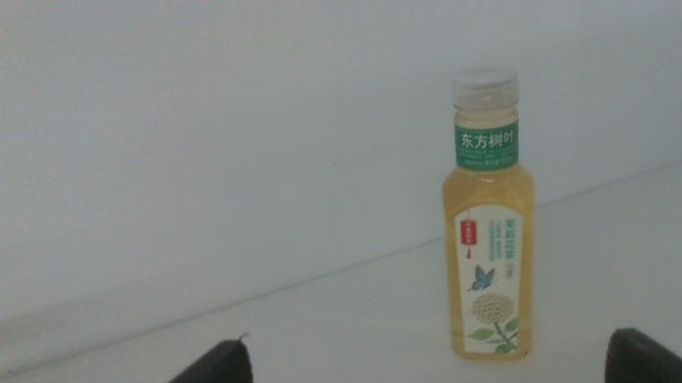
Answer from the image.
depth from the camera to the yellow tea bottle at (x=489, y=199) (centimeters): 36.9
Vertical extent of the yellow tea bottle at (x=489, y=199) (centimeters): 20.2
